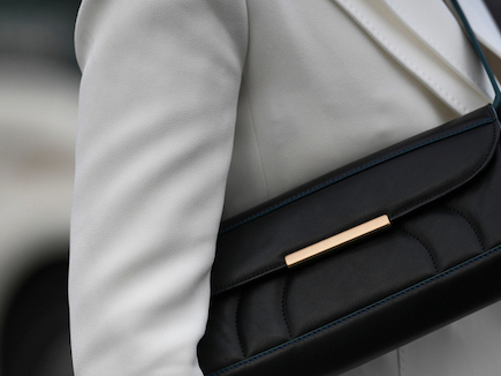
I'd like to know the distance between the spot at pixel (321,367) and the gold metal bar clasp at (336,240). 8.4cm
How much distance separates the camera from the spot at pixel (324,325)? 89.8cm
i need the depth for the gold metal bar clasp 90.1cm
Find the distance between the spot at pixel (158,209) and the bag flap at (355,197). 13.8cm
What depth would a depth sensor at the camera report for the spot at pixel (416,130)? 93.3cm
Calculate the distance from the spot at pixel (416,130) to the spot at pixel (324,325). 15.2cm
